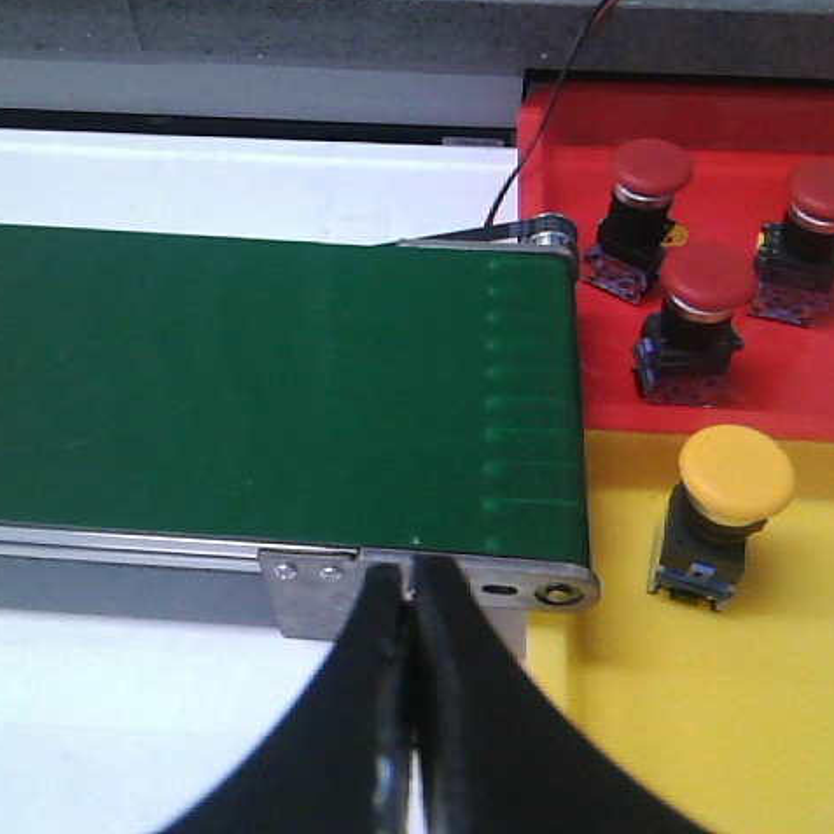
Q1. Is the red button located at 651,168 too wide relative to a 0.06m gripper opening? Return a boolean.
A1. false

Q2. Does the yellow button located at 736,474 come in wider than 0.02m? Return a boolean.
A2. true

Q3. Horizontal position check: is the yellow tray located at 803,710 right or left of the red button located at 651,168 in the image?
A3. right

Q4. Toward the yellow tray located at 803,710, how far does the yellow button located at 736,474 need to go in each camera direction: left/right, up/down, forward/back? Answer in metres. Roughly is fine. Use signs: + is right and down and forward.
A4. (0.03, 0.09, 0.02)

